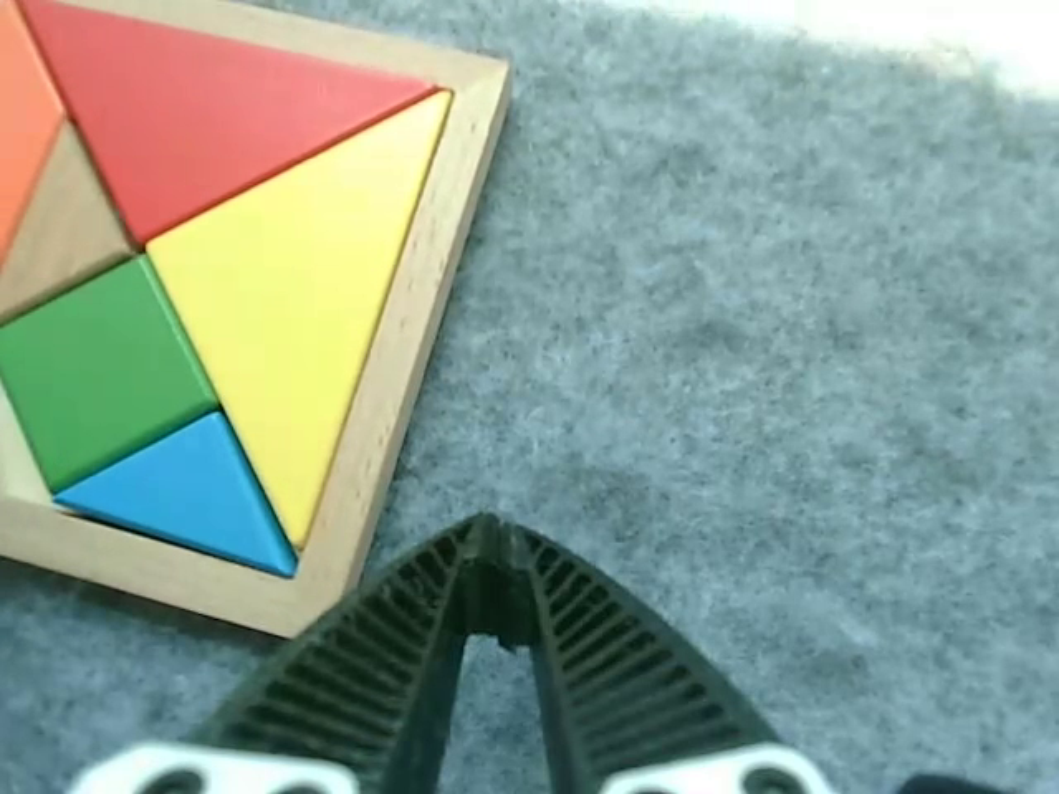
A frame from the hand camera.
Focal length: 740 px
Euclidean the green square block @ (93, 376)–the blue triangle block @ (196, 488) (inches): 1
